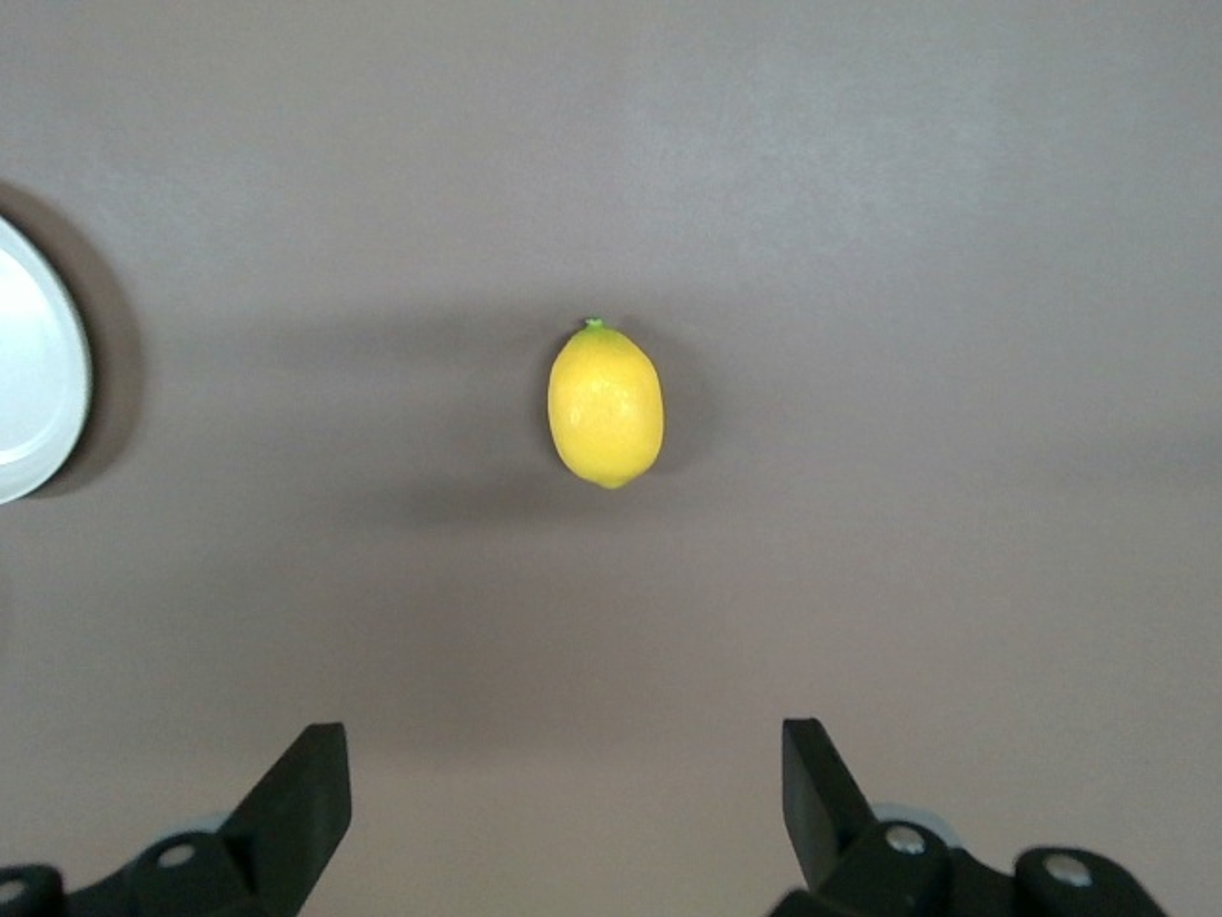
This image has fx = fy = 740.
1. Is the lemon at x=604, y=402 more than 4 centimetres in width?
yes
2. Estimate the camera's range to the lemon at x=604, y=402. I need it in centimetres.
38.2 centimetres
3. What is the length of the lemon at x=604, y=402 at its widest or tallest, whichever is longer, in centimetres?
8.8 centimetres
